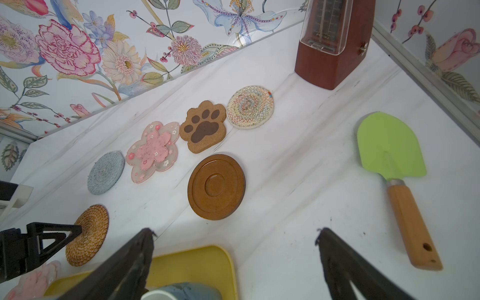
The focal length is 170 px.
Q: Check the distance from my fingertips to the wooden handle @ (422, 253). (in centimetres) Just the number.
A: 20.6
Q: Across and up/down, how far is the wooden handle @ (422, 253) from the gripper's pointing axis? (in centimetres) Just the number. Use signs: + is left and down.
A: [-18.7, 7.9]
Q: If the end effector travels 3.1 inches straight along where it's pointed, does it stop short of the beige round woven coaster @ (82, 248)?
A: Yes.
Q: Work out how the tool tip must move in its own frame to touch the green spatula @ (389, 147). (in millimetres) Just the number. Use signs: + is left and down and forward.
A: [-226, 27, 147]
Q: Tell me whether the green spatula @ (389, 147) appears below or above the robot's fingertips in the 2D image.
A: Above.
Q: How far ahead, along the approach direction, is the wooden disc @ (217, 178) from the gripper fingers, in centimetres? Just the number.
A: 18.5
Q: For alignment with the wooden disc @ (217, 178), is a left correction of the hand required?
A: Yes.
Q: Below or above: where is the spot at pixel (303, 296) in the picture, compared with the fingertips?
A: Below.
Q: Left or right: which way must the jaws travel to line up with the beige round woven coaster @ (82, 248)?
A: left
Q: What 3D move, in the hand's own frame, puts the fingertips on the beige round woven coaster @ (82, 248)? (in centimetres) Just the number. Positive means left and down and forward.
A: [30.4, 24.8, 15.5]
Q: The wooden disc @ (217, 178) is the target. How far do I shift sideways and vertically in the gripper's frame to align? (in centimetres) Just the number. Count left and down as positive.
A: [2.6, 10.7]
